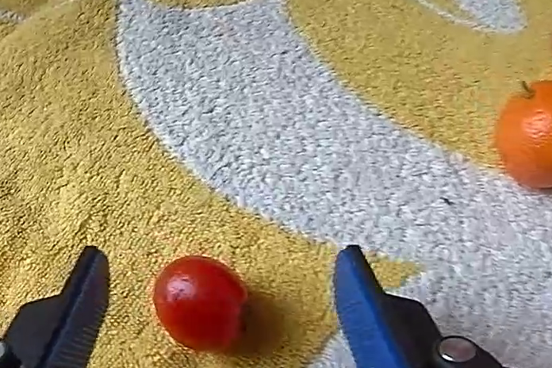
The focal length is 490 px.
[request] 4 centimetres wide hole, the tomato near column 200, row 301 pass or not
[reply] yes
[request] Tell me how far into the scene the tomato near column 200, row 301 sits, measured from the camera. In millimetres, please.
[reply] 129 millimetres
